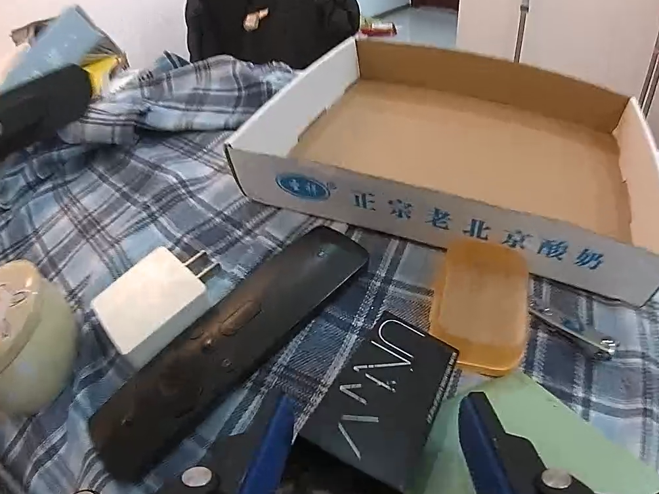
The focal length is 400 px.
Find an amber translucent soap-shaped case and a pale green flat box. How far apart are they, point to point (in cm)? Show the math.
Amber translucent soap-shaped case: at (482, 308), depth ≈ 15.9 cm
Pale green flat box: at (583, 445), depth ≈ 12.5 cm
Gap in the image plane ≈ 6.0 cm
Depth gap = 15.9 − 12.5 = 3.4 cm
Total distance = √(gap in the image plane² + depth gap²) = √(6.0² + 3.4²) = 6.9 cm
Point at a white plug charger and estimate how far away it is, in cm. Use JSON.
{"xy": [153, 308], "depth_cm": 15.8}
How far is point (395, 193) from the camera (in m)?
0.185
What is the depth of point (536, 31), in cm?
117.5
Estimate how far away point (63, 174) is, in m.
0.260
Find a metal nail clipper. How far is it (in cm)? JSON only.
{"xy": [577, 333], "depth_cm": 16.9}
